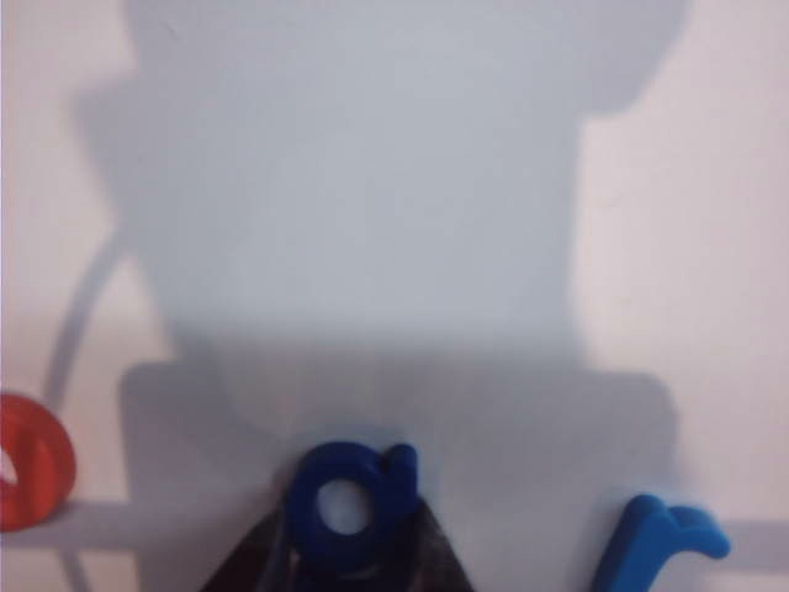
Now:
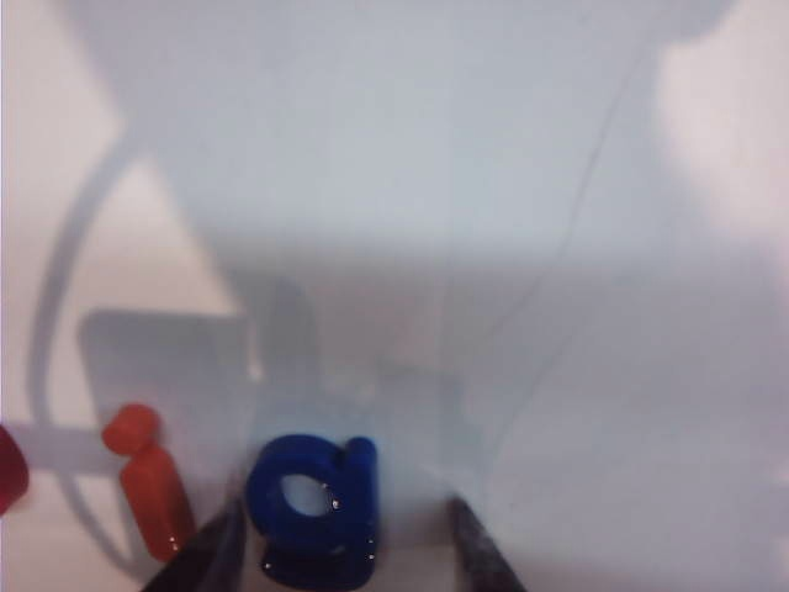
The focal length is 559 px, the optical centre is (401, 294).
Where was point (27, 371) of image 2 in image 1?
out of view
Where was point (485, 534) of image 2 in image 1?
on the gripper
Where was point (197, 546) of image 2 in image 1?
on the gripper
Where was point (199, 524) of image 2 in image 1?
on the gripper
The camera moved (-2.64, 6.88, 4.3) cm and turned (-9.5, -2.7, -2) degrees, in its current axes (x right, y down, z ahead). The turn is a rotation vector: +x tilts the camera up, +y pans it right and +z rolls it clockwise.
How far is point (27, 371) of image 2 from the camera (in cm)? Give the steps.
In image 1: out of view, so can't triangulate
Depth by eye ≈ 9.7 cm
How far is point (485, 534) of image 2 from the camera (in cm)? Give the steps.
In image 1: it moves with the camera, so can't triangulate
Depth by eye ≈ 8.8 cm
